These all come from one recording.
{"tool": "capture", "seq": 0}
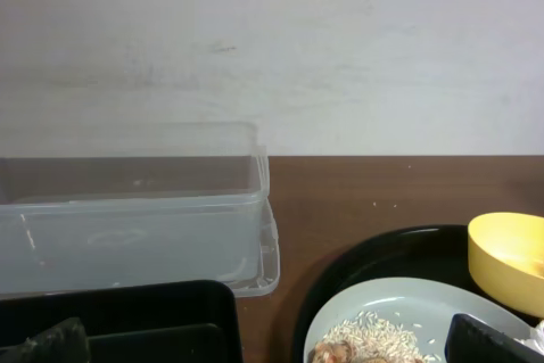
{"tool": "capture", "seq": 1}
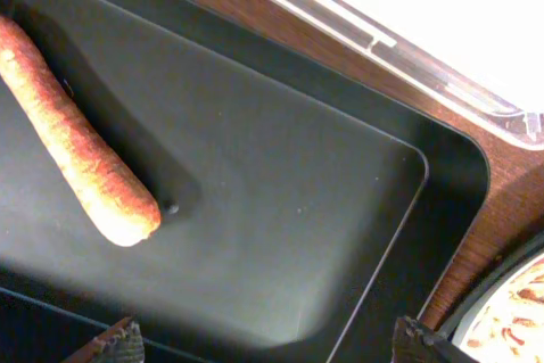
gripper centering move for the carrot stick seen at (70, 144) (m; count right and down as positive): [-0.097, -0.021]
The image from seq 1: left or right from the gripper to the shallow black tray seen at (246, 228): left
